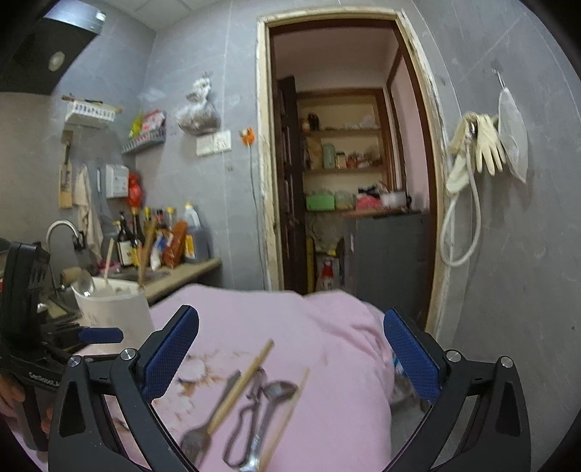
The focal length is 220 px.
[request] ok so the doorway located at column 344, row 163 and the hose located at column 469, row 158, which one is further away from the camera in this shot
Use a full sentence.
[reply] Of the two, the doorway located at column 344, row 163 and the hose located at column 469, row 158, the farther is the doorway.
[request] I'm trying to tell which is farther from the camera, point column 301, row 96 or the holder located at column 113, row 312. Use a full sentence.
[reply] Comparing point column 301, row 96 with the holder located at column 113, row 312, the object at greater depth is point column 301, row 96.
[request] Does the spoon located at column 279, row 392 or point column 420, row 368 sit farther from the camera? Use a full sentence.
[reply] Given the spoon located at column 279, row 392 and point column 420, row 368, the farther one from the lens is the spoon located at column 279, row 392.
